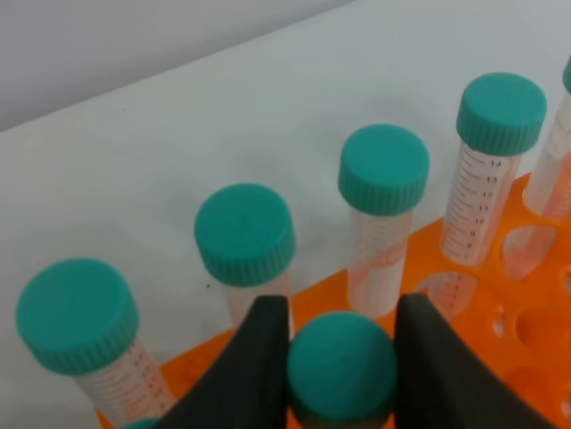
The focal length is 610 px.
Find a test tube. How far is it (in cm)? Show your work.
Position in the image: (341, 374)
Opposite edges: (288, 370), (397, 370)
Apparent size = 397 - 288 = 109 px
Actual size ~ 1.8 cm
Depth = focal length * actual size / apparent size = 610 * 1.8 / 109 = 10.1 cm
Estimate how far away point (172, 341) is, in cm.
25.6
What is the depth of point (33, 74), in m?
0.379
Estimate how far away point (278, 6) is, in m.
0.451
